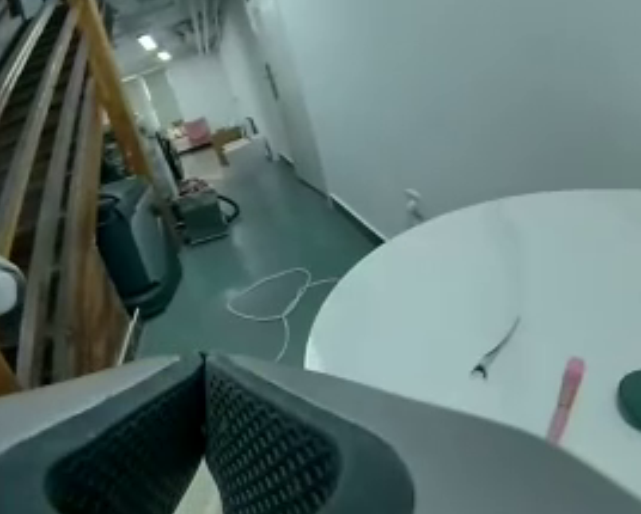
Tell me the distance from the viewpoint to pixel 87,259.
1.32 m
Which is closer: pixel 417,27, pixel 159,326?
pixel 417,27
Verify: pixel 524,106 has smaller depth from the camera than pixel 324,103. Answer yes or no.
yes
closest to cam between pixel 326,56 and pixel 295,158?
pixel 326,56
How far is pixel 324,103 away from pixel 326,56?
0.36 m
